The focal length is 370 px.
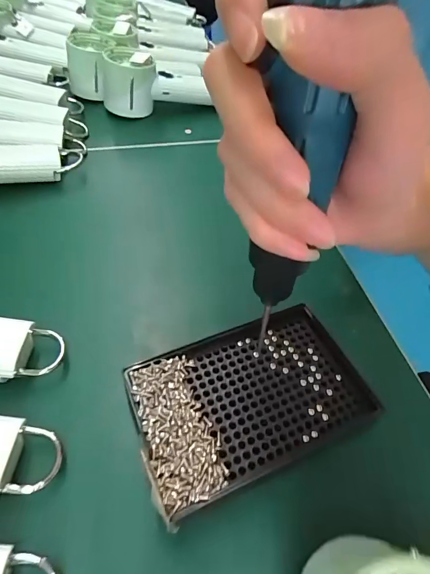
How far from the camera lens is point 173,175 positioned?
44.9cm

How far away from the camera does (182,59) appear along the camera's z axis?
0.54 metres

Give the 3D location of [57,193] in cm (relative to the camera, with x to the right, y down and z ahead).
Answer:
(-16.9, -10.0, 39.8)

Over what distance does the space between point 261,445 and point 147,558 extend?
89mm

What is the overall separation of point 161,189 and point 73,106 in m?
0.16

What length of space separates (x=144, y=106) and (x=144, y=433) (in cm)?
41.7

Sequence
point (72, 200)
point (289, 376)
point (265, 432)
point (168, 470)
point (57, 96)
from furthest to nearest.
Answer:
point (57, 96) → point (72, 200) → point (289, 376) → point (265, 432) → point (168, 470)

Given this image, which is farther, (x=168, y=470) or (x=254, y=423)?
(x=254, y=423)

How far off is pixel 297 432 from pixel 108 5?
0.68m

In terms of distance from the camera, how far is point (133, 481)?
9.31 inches

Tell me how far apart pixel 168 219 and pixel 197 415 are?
294 mm

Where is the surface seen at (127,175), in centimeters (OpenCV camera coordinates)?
(-10.2, -13.0, 43.1)

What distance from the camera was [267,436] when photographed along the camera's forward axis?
21.8 centimetres

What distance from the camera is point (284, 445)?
215mm

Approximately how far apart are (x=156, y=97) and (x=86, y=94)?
0.326 ft

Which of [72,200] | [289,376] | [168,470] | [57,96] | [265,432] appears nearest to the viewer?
[168,470]

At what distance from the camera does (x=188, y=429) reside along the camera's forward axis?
0.21 meters

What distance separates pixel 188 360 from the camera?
24.7 cm

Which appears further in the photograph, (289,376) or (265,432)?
(289,376)

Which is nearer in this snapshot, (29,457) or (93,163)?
(29,457)

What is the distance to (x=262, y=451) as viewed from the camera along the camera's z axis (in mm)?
213

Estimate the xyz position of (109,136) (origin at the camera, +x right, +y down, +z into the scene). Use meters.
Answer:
(-0.127, -0.182, 0.447)

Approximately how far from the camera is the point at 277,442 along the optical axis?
217 millimetres
